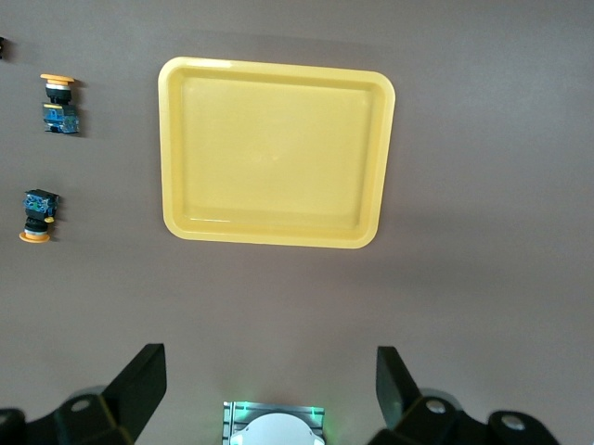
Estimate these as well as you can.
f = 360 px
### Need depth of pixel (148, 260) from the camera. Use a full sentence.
Pixel (148, 260) is at a depth of 60 centimetres.

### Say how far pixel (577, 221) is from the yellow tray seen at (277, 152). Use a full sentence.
A straight line from pixel (577, 221) to the yellow tray seen at (277, 152) would be 51 centimetres long.

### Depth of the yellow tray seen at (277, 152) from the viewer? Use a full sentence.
The distance from the camera to the yellow tray seen at (277, 152) is 55 centimetres.

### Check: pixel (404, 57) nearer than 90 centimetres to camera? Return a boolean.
true

